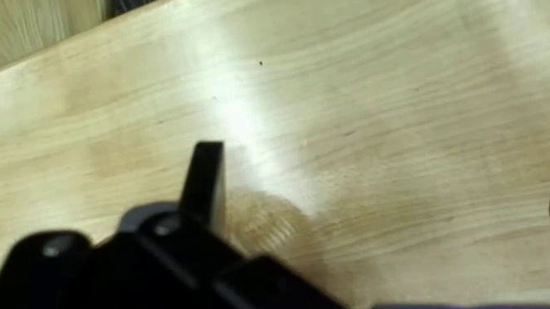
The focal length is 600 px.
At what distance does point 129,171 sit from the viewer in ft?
1.37

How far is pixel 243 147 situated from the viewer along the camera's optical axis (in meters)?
0.37

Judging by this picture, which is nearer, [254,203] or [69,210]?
[254,203]

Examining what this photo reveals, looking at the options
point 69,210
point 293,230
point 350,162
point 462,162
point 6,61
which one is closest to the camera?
point 462,162

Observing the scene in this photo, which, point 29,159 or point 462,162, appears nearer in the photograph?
point 462,162

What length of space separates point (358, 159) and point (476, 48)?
0.289 ft

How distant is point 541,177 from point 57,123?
32.4cm

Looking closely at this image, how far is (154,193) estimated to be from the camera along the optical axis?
41.2 centimetres

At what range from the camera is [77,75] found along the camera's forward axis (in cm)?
42.2

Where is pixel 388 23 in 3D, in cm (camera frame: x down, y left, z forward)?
(-7.0, -6.1, 31.7)

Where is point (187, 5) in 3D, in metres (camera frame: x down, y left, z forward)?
(-0.094, 0.055, 0.372)

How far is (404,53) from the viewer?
0.32 metres

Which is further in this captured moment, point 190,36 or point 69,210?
point 69,210

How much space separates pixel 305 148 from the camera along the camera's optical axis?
1.163 feet

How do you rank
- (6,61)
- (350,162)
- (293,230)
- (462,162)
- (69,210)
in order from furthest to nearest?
(6,61) > (69,210) > (293,230) > (350,162) > (462,162)

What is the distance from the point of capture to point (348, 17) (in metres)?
0.33

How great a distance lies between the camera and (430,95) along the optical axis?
0.32 m

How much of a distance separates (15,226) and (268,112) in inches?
9.67

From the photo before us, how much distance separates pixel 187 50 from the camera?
1.239 feet

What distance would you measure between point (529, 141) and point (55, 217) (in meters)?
0.34

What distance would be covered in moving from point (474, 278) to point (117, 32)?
268mm

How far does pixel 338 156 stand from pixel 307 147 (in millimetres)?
19

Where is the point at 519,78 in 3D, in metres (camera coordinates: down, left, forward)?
(-0.038, -0.121, 0.293)
